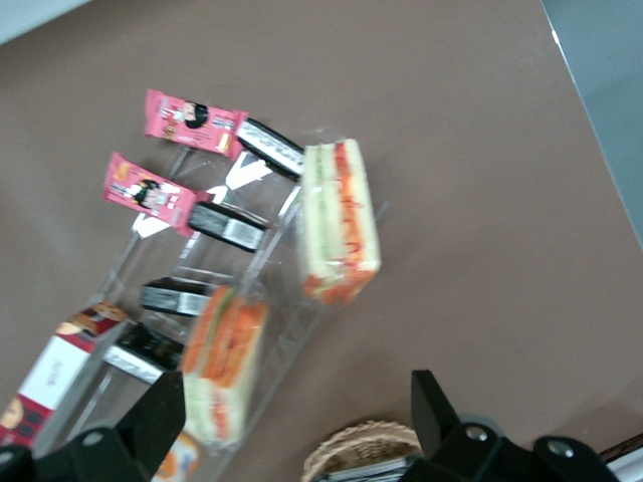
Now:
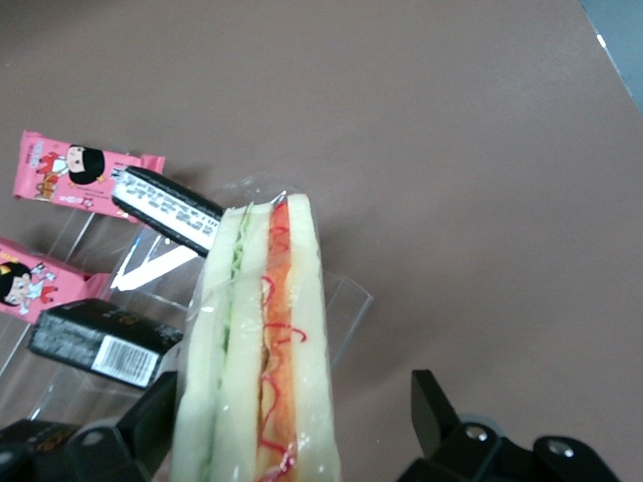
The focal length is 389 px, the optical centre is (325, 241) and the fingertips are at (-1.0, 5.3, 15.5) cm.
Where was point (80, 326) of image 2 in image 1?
[217, 213]
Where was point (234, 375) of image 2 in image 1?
[330, 218]
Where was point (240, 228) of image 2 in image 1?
[319, 156]
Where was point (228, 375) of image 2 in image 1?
[328, 218]
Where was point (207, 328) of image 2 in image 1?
[313, 201]
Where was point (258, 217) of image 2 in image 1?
[327, 151]
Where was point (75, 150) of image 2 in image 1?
[189, 105]
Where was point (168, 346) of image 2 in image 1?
[265, 227]
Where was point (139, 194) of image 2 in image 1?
[253, 135]
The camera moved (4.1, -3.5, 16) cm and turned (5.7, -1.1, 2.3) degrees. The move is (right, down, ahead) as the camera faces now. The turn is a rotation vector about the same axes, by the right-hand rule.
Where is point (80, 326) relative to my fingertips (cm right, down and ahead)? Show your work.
Same point in image 1: (217, 213)
Lens distortion: small
With the camera's turn undone = (217, 213) rotated by (-5.7, 1.1, -2.3) degrees = (225, 256)
Shift in x = 225 - 80 = 145 px
Pixels from centre = 225 - 325 = -100 px
Depth = (focal length · move right - pixels from centre · move ahead) / shift = (389 · 4.1 - (-100) · 16) / 145 = (1594.9 - (-1600)) / 145 = 3194.9 / 145 = 22.0 cm
Right of the camera ≈ -14.1 cm
Down from the camera ≈ 4.9 cm
From the fingertips = (right, down, depth) - fingertips = (-14.1, 4.9, 22.0) - (-1.0, 5.3, 15.5) = (-13.1, -0.4, 6.5) cm
Would closing now pinch that exact spot? no
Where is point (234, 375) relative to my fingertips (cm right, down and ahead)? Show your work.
Same point in image 1: (330, 218)
Lens distortion: small
With the camera's turn undone = (330, 218) rotated by (-5.7, 1.1, -2.3) degrees = (337, 256)
Shift in y = 256 - 375 = -119 px
Pixels from centre = 256 - 241 = 15 px
Depth = (focal length · move down - pixels from centre · move ahead) / shift = (389 · (-3.5) - 15 · 16) / (-119) = (-1361.5 - 240) / (-119) = -1601.5 / (-119) = 13.5 cm
Right of the camera = (x - centre x) · depth / focal length = (234 - 325) · 13.5 / 389 = -3.2 cm
Down from the camera = (y - centre y) · depth / focal length = (375 - 241) · 13.5 / 389 = 4.7 cm
From the fingertips = (right, down, depth) - fingertips = (-3.2, 4.7, 13.5) - (-1.0, 5.3, 15.5) = (-2.2, -0.6, -2.0) cm
Would closing now pinch that exact spot? maybe
